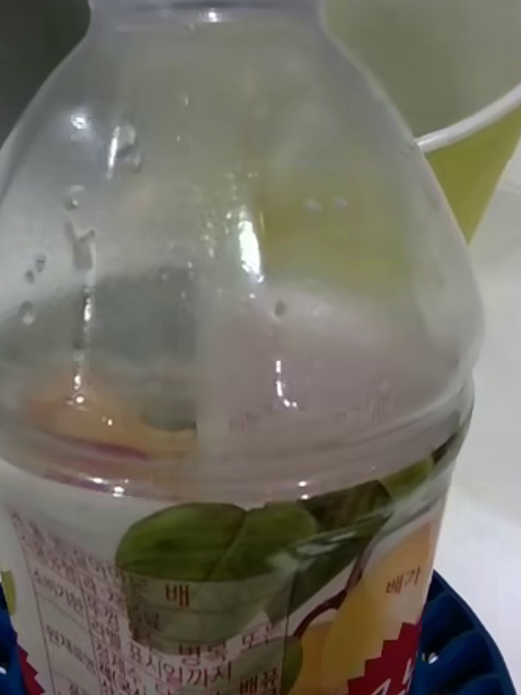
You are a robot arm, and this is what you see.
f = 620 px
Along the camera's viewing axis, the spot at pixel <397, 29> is 16 in out.
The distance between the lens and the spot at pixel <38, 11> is 16 in.
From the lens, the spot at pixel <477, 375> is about 17 in away.
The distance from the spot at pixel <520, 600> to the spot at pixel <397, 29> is 14 in.
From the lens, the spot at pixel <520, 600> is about 14 in away.
